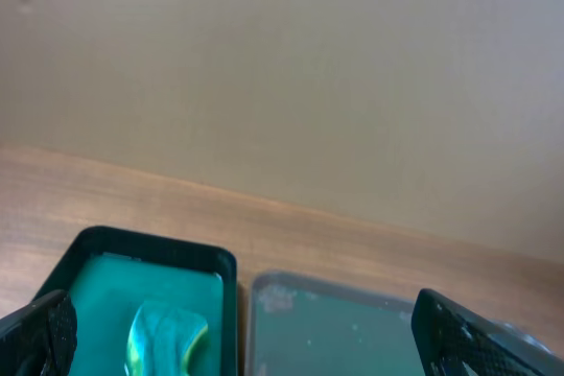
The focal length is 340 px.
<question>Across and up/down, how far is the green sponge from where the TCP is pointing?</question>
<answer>left 2.8 inches, down 7.2 inches</answer>
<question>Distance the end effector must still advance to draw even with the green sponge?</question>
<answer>6.1 inches</answer>
